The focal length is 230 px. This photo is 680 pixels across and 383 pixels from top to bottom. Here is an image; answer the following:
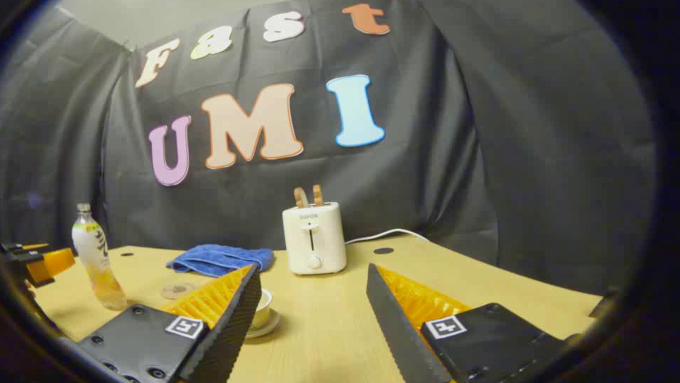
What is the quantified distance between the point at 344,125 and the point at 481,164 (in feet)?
1.648

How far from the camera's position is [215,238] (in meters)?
0.754

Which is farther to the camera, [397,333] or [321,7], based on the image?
[321,7]

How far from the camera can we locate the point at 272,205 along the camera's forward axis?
2.506 ft

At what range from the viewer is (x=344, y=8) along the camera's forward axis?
2.538 feet

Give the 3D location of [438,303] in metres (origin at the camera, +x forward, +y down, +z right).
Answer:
(0.094, 0.064, 0.050)

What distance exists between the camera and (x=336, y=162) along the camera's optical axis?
2.526 feet

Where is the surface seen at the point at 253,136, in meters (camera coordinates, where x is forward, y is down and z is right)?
(0.754, -0.224, -0.308)

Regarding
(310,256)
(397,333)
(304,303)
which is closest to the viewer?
(397,333)

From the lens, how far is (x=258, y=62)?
766mm

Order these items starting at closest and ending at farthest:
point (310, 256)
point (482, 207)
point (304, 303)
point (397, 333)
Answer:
1. point (397, 333)
2. point (304, 303)
3. point (310, 256)
4. point (482, 207)

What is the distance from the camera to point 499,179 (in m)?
0.579

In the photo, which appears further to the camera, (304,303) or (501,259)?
(501,259)

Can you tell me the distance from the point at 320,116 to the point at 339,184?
0.927 feet

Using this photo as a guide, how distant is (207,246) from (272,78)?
0.733 m

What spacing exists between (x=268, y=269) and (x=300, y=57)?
0.882 m

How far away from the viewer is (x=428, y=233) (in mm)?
730

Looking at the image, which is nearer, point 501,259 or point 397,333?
point 397,333

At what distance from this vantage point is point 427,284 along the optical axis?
34.7 cm

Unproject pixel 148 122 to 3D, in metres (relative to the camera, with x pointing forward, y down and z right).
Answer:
(0.731, -0.348, -0.884)

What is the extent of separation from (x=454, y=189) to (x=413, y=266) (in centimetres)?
36.2

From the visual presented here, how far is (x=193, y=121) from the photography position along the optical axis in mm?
745

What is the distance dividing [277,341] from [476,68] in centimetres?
94.8
